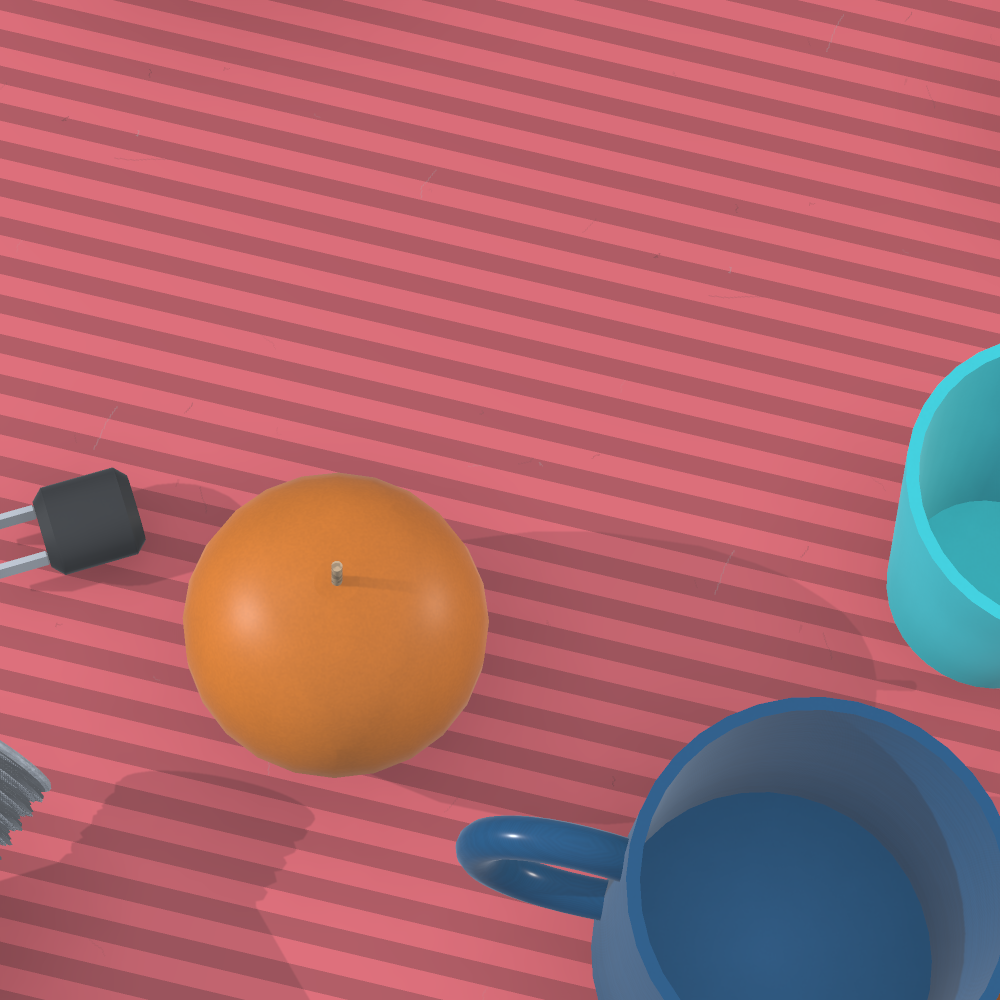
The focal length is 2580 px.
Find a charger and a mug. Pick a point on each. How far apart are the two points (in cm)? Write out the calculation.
Charger: pixel (80, 523), depth ≈ 63.7 cm
Mug: pixel (778, 866), depth ≈ 63.3 cm
Difference across the image ≈ 19.1 cm
Depth difference = 63.7 - 63.3 = 0.4 cm
Distance = √(difference across the image² + depth difference²) = √(19.1² + 0.4²) = 19.1 cm
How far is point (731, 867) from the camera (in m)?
0.63
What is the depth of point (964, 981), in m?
0.58
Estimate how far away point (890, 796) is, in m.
0.61
